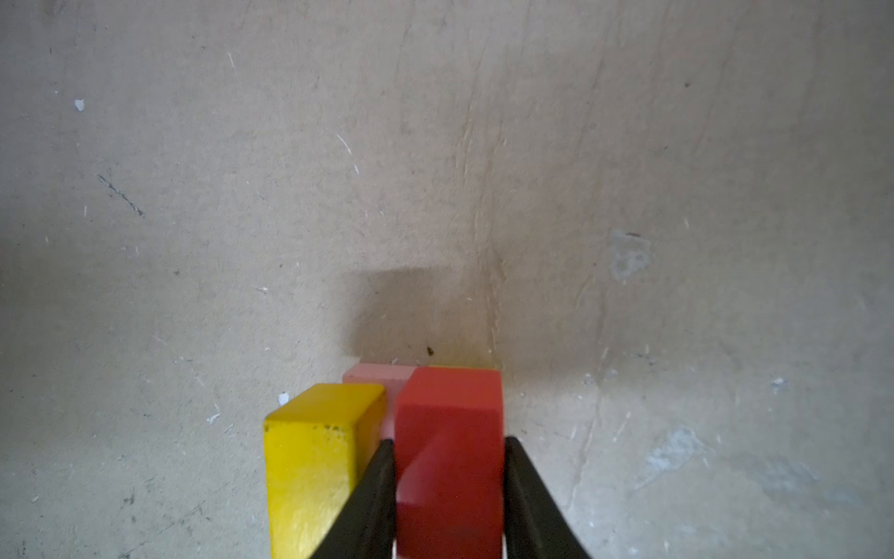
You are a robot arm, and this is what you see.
How far left/right must the TCP travel to sit in line with the small yellow block located at (321, 433)?
1: right: 0.03m 2: left: 0.03m
2
Gripper-to-red arch block located at (448, 422) alignment offset, please. Answer in metres. Round it.
Right: 0.00m, up: 0.02m.
Along the gripper's forward direction, how far do the fingertips have left to the pink block located at (389, 375)? Answer in metres. Round it.
0.03m.
What is the lateral distance, with direction, from the gripper tips to the pink block located at (389, 375)?
1: left: 0.02m 2: right: 0.02m
1
